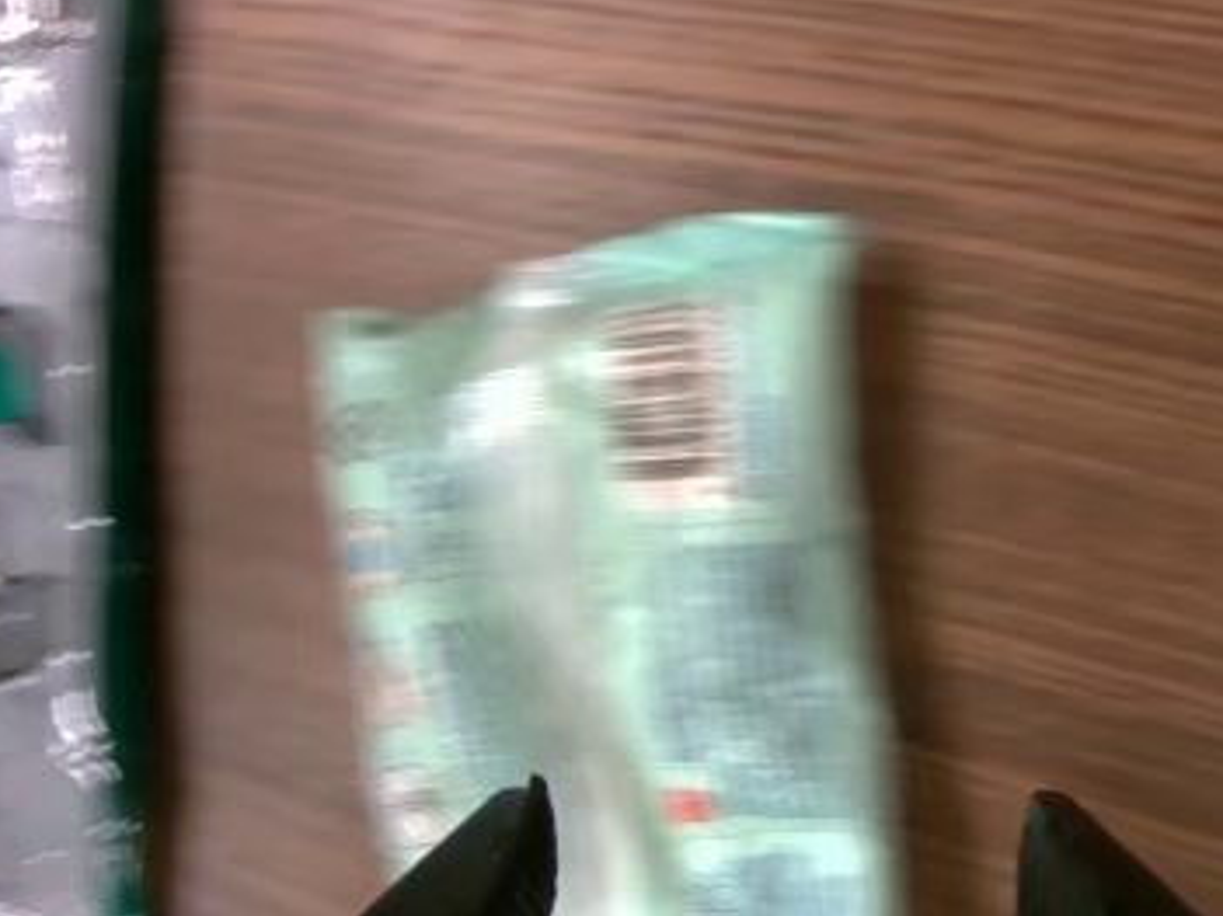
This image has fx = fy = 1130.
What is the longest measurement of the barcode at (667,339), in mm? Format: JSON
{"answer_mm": 27}
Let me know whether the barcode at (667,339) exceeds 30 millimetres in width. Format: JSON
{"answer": false}
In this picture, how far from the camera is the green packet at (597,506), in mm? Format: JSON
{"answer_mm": 156}
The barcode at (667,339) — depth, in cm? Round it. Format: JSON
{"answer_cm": 15}
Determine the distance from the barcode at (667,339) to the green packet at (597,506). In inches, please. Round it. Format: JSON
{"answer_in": 1}
